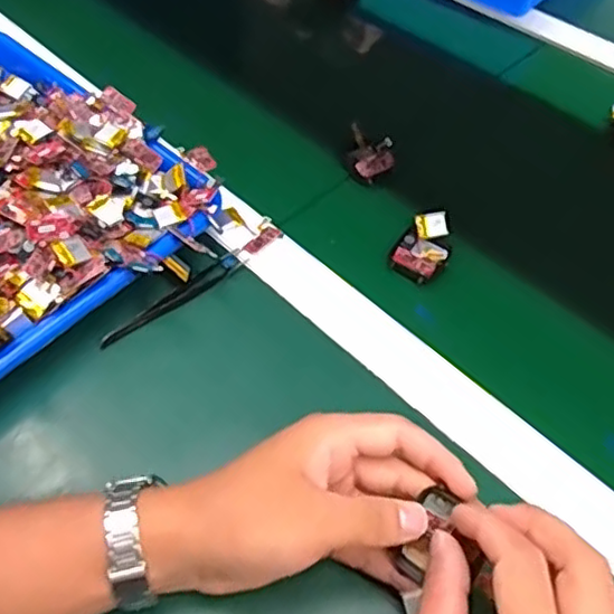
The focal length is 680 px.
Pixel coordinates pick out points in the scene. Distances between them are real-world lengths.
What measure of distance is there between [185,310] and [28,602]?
0.652ft

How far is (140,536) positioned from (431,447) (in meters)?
0.142

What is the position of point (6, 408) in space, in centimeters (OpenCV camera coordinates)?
(-18.6, 6.1, 42.3)

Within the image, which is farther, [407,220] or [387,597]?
[407,220]

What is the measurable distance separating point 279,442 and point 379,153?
11.25 inches

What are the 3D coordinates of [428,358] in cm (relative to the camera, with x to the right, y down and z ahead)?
(8.4, 3.3, 49.7)

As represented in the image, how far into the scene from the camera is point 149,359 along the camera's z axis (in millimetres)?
439

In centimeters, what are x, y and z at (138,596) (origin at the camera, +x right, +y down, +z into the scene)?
(-7.7, 12.8, 32.5)

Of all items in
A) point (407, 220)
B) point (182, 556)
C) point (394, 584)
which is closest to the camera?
point (182, 556)

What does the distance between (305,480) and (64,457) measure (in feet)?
0.507

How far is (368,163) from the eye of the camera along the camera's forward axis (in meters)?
0.542

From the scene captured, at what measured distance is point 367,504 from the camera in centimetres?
33.5

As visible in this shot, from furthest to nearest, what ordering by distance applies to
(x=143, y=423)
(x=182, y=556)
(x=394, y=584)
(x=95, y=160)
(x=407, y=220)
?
(x=407, y=220) > (x=95, y=160) > (x=143, y=423) > (x=394, y=584) > (x=182, y=556)

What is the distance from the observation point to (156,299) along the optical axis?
45.4 centimetres

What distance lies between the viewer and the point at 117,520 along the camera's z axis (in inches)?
12.73

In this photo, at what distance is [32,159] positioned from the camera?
17.86 inches

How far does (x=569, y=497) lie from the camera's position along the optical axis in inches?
18.31

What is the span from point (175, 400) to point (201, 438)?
0.094 ft

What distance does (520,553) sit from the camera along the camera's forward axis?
29.5 cm

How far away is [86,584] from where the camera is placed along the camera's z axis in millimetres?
319

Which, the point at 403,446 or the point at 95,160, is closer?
the point at 403,446

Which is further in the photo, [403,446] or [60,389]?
[60,389]

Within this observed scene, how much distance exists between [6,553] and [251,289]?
0.751 ft
